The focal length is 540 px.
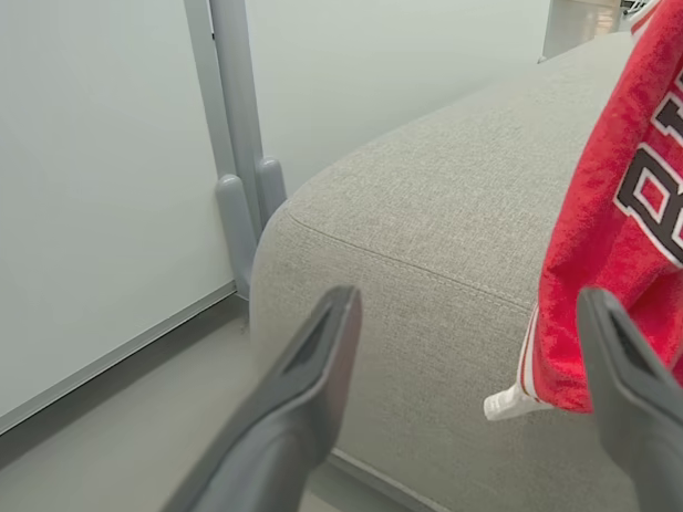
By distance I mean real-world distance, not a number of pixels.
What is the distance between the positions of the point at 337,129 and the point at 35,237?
46.0cm

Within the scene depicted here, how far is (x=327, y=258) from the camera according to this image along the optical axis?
44.4 centimetres

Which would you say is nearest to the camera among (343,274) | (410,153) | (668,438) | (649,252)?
(668,438)

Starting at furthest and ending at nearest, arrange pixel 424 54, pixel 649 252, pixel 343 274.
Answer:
pixel 424 54, pixel 343 274, pixel 649 252

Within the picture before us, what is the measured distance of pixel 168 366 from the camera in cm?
79.8

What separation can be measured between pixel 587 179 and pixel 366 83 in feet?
2.542

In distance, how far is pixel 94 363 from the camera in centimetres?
70.6

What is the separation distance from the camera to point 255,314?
522 millimetres

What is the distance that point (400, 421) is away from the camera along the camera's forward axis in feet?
1.407

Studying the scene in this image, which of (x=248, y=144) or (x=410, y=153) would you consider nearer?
(x=410, y=153)

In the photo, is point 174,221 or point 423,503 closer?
point 423,503

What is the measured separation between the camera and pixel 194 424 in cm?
70.8

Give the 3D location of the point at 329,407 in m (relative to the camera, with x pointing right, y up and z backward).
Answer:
(-0.002, -0.024, -0.086)

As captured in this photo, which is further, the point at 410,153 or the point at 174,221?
the point at 174,221

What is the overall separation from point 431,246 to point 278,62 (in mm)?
470

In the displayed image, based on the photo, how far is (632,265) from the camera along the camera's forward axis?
191mm

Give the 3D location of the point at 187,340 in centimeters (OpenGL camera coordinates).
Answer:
(-22.1, -12.4, -84.5)

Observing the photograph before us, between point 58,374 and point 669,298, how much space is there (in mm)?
669

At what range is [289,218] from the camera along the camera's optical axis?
1.598 feet

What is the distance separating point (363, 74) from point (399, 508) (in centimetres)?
66.1

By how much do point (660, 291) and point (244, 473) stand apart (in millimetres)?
187

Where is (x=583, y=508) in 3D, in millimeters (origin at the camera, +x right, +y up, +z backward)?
(166, -176, -341)

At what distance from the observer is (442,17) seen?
1.019m
